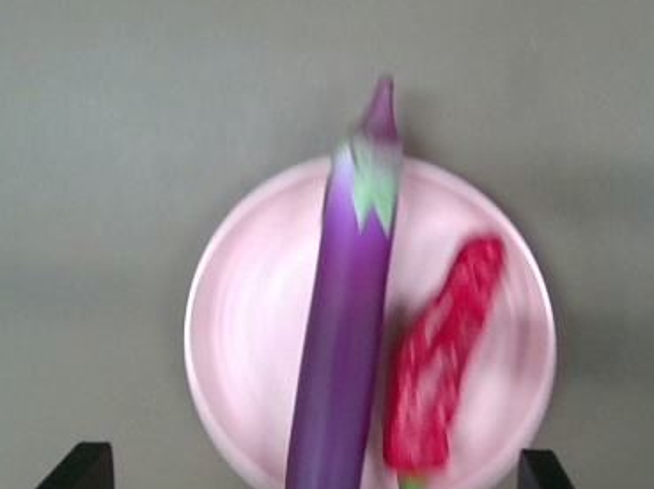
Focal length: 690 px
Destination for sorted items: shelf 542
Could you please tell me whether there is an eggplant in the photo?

Yes, there is an eggplant in the photo.

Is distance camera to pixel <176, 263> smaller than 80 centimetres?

yes

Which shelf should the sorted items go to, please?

Shelf 542

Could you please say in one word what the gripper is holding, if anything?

Nothing

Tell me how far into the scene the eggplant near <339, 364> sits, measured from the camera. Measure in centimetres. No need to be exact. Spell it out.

thirty-four centimetres

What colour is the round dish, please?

Pale pink

